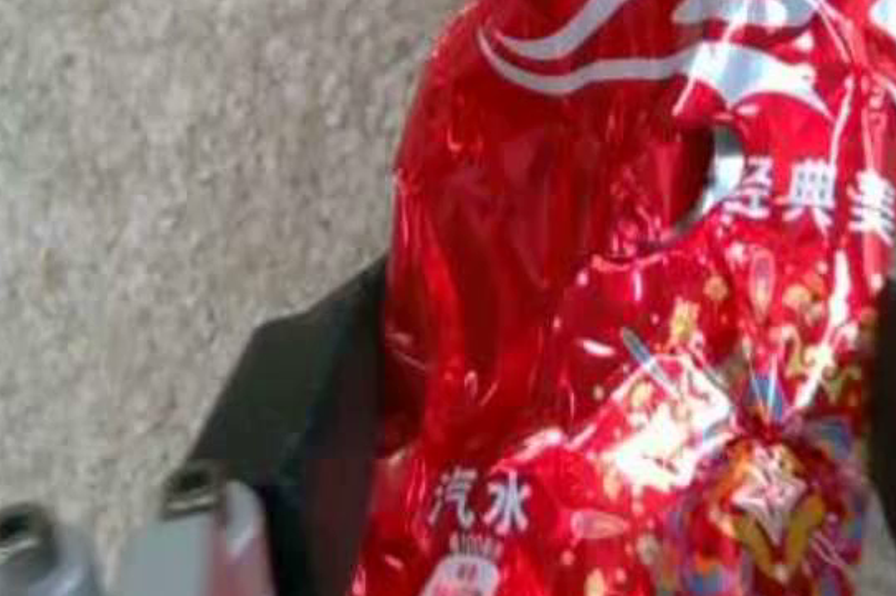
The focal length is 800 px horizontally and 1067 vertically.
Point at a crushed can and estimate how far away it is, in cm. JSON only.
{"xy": [676, 266], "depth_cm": 10.2}
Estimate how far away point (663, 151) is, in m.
0.103
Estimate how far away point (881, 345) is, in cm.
10.9
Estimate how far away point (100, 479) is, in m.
0.136
